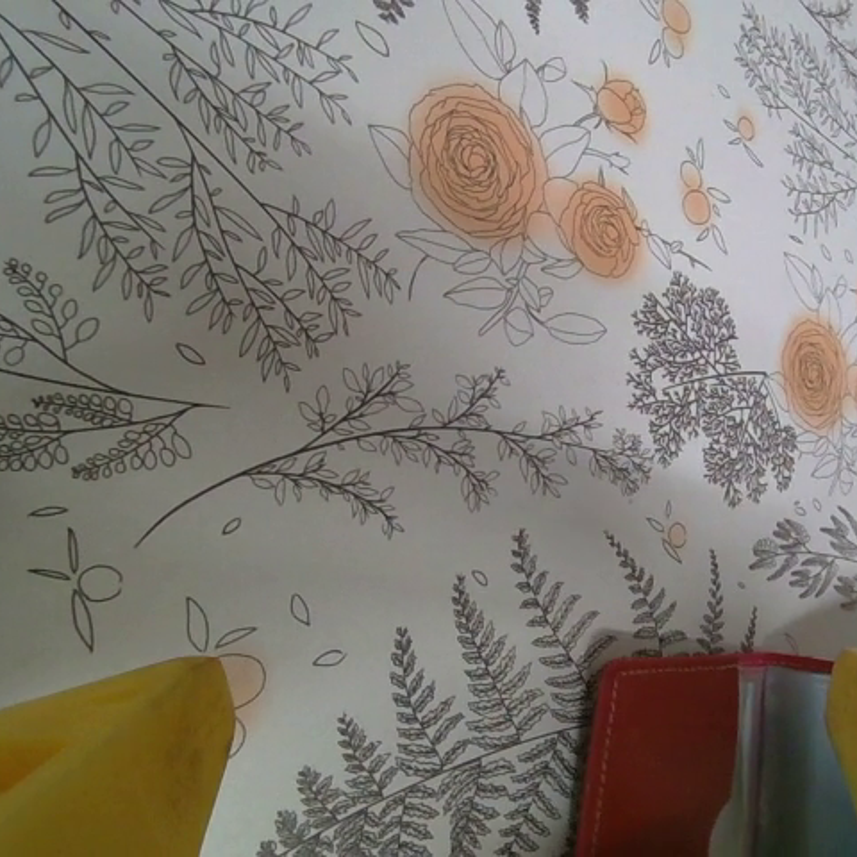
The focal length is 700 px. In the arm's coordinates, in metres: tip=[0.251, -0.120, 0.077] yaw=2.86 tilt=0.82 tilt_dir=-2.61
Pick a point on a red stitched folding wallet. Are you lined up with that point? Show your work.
Red stitched folding wallet: at (665, 723)
Going straight down, the gripper lands at: (347, 621)
Offset right in the image ≈ 0.086 m
Offset up in the image ≈ -0.035 m
Image right, in the arm's axes = (cos(yaw), sin(yaw)) = (cos(2.86), sin(2.86)) = (-0.961, 0.278)
Image up, in the arm's axes = (-sin(yaw), cos(yaw)) = (-0.278, -0.961)
Move = offset right × image right + offset up × image up = 0.086 × (-0.961, 0.278) + (-0.035) × (-0.278, -0.961) = (-0.073, 0.058) m
Goal = tip + move = (0.251, -0.120) + (-0.073, 0.058) = (0.178, -0.062) m
Distance to move = √((-0.073)² + 0.058²) = 0.093 m
Lined up (within 0.02 m)? 0.093 ≥ 0.02, so no
